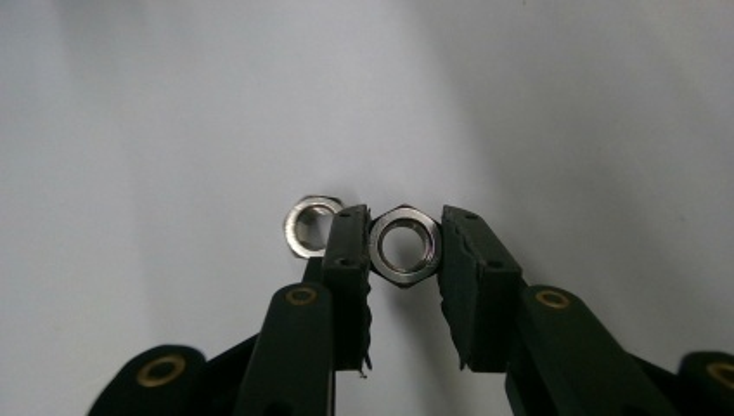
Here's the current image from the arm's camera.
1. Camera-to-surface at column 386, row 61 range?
~6 inches
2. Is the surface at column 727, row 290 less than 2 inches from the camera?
No
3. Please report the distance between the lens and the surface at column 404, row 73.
~5 inches
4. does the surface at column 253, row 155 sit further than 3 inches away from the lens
Yes
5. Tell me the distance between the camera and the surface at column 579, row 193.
~5 inches
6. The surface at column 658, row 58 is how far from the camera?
~5 inches
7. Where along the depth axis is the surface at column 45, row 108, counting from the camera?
~6 inches
